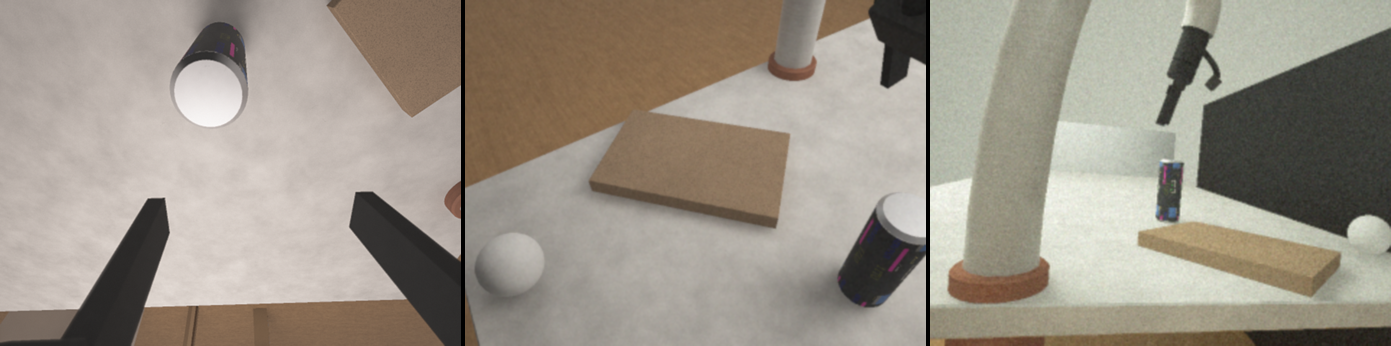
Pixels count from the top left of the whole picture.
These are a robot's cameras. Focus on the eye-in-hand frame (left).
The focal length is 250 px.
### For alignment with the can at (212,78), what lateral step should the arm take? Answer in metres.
Roughly 0.025 metres left for the can at (212,78).

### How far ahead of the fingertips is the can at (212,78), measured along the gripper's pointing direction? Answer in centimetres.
5.8 centimetres more.

